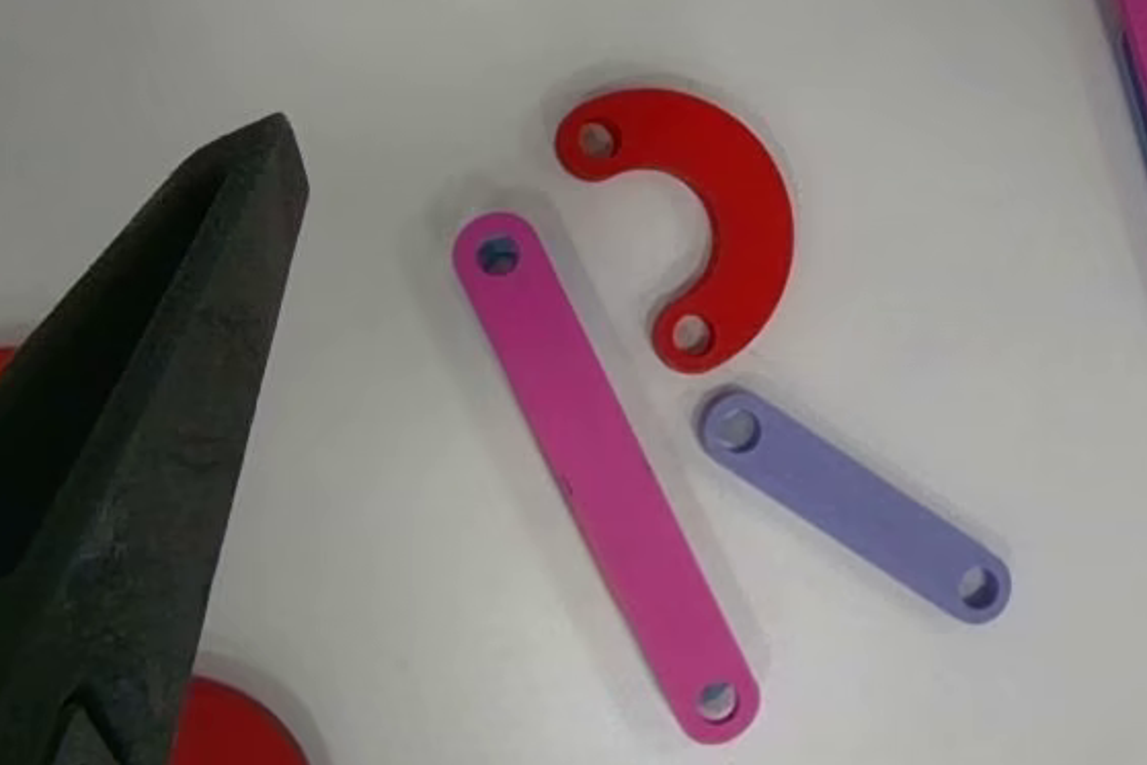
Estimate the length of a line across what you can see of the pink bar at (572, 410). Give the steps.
True span ≈ 13.1 cm
Edges: (478, 217), (732, 739)
Span in the image = √((732 − 478)² + (739 − 217)²) = 581 px
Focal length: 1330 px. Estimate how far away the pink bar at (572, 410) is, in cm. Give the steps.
Distance = focal length × true span / span in the image = 1330 × 13.1 / 581 = 30.0 cm
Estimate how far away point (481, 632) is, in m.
0.30
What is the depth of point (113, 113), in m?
0.29
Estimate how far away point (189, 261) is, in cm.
10.2
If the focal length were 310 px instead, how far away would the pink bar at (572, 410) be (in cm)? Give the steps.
Distance = focal length × true span / span in the image = 310 × 13.1 / 581 = 7.0 cm
